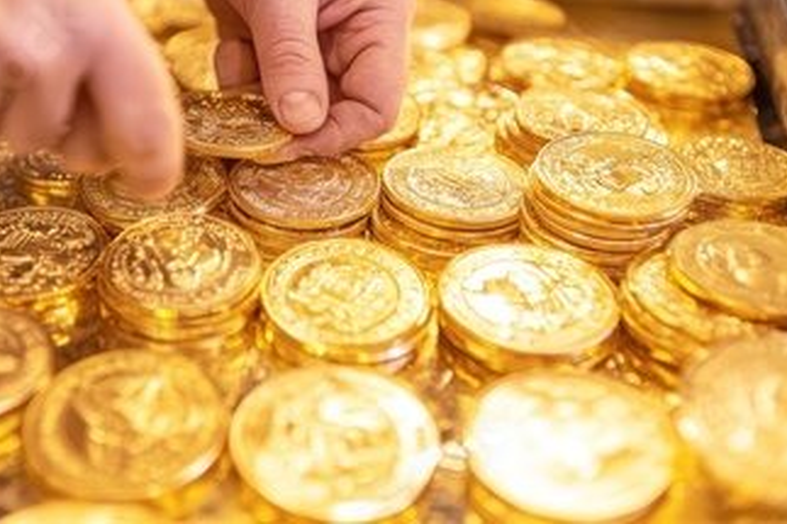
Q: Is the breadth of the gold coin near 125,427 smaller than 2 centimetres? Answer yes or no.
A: no
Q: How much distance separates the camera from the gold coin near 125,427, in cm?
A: 30.5 centimetres
